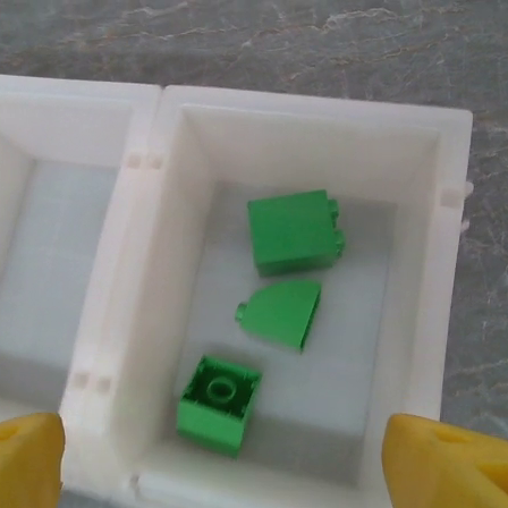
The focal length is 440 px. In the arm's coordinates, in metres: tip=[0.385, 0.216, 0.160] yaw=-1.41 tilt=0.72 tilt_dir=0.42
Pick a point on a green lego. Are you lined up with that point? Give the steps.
Green lego: pixel (220, 396)
Spot straight below the gripper: (283, 399)
Error right in the image: about -0.027 m
Error up in the image: about 0.002 m
Image right, in the arm's axes = (cos(yaw), sin(yaw)) = (cos(-1.41), sin(-1.41)) = (0.160, -0.987)
Image up, in the arm's axes = (-sin(yaw), cos(yaw)) = (0.987, 0.160)
Move = error right * image right + error up * image up = -0.027 * (0.160, -0.987) + 0.002 * (0.987, 0.160) = (-0.002, 0.027) m
Target = tip + move = (0.385, 0.216) + (-0.002, 0.027) = (0.383, 0.243) m
Length of the move = sqrt((-0.002)^2 + 0.027^2) = 0.027 m
Lined up (within 0.02 m)? 0.027 >= 0.02, so no
